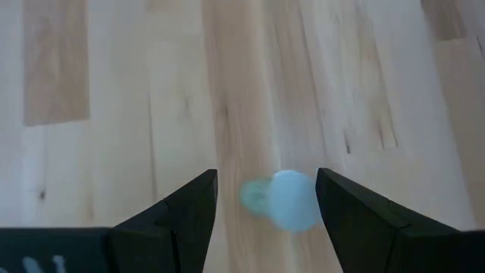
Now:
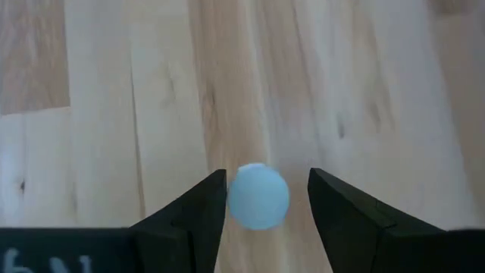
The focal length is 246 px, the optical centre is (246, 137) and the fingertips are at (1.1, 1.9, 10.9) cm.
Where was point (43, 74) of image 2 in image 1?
[65, 89]
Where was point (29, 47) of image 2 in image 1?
[53, 64]
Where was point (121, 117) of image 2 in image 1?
[138, 130]
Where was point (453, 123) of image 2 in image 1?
[455, 139]
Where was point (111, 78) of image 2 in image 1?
[130, 93]
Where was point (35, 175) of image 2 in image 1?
[54, 182]
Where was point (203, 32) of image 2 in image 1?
[217, 51]
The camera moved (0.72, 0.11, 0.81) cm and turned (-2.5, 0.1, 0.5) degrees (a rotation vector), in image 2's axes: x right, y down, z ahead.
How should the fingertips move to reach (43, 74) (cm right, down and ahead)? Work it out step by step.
Match in image 1: (65, 89)
Lens distortion: small
Without the rotation = (65, 89) rotated by (2.5, -0.1, -0.5) degrees = (62, 79)
Parallax in x = 62 - 43 = 19 px
Pixels from centre = 62 - 246 = -184 px
Depth = (focal length * move right - pixels from centre * move ahead) / parallax = (246 * 0.72 - (-184) * 0.81) / 19 = (177.12 - (-149.04)) / 19 = 326.16 / 19 = 17.2 cm
Right of the camera: about -14.4 cm
Down from the camera: about -4.5 cm
From the fingertips = (right, down, depth) - fingertips = (-14.4, -4.5, 17.2) - (1.1, 1.9, 10.9) = (-15.5, -6.4, 6.3) cm
Between the fingers? no
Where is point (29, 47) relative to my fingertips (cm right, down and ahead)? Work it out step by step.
Match in image 1: (53, 64)
Lens distortion: small
Without the rotation = (53, 64) rotated by (2.5, -0.1, -0.5) degrees = (49, 54)
Parallax in x = 49 - 29 = 20 px
Pixels from centre = 49 - 246 = -197 px
Depth = (focal length * move right - pixels from centre * move ahead) / parallax = (246 * 0.72 - (-197) * 0.81) / 20 = (177.12 - (-159.57)) / 20 = 336.69 / 20 = 16.8 cm
Right of the camera: about -15.0 cm
Down from the camera: about -6.3 cm
From the fingertips = (right, down, depth) - fingertips = (-15.0, -6.3, 16.8) - (1.1, 1.9, 10.9) = (-16.1, -8.2, 5.9) cm
Between the fingers? no
